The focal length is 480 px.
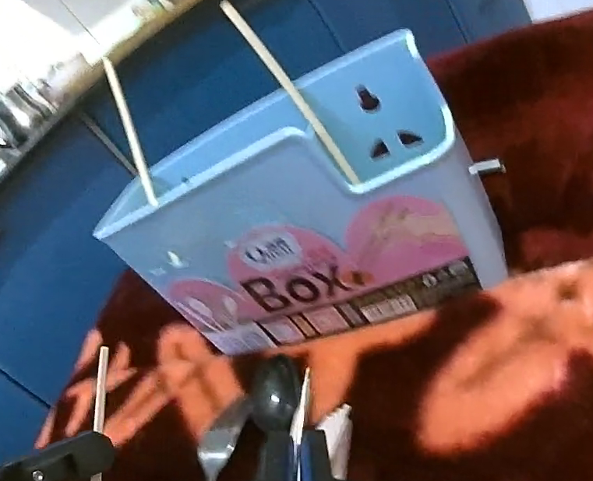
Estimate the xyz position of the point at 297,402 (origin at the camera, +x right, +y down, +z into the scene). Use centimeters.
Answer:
(0.0, 7.5, 21.2)

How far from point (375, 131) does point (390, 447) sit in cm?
15.2

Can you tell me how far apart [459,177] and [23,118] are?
41.12 inches

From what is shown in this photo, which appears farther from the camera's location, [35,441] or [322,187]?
[35,441]

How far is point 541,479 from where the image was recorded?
12.9cm

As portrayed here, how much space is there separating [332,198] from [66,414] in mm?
310

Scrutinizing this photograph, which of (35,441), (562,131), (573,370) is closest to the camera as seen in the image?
(573,370)

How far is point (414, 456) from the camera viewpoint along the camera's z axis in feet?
0.54

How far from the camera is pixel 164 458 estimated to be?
0.24 m

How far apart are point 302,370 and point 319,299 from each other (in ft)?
0.12

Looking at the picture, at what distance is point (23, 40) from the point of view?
0.99 m

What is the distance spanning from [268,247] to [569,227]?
0.515ft

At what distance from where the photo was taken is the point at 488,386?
0.559 ft

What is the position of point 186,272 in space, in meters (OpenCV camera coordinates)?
(-0.057, 0.016, 0.244)

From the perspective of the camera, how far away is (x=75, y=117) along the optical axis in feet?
2.15

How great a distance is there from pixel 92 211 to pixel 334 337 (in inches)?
22.16

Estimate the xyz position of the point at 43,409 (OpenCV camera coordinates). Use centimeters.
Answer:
(-41.7, 26.1, 66.7)

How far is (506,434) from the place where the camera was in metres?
0.15

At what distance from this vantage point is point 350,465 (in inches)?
7.02

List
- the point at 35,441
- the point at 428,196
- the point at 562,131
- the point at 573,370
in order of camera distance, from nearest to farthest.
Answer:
the point at 573,370 < the point at 428,196 < the point at 562,131 < the point at 35,441

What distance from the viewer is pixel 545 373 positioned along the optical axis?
6.26 inches

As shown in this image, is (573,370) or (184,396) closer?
(573,370)

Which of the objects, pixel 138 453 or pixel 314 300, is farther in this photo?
pixel 138 453
